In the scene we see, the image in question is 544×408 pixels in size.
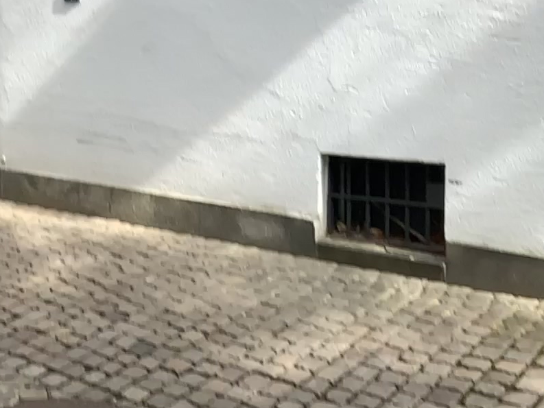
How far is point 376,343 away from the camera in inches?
178

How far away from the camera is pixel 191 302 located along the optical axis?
500 cm

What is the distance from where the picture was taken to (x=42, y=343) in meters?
4.53

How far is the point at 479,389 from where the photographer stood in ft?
13.4

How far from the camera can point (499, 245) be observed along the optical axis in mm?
4813

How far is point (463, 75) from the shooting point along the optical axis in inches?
187
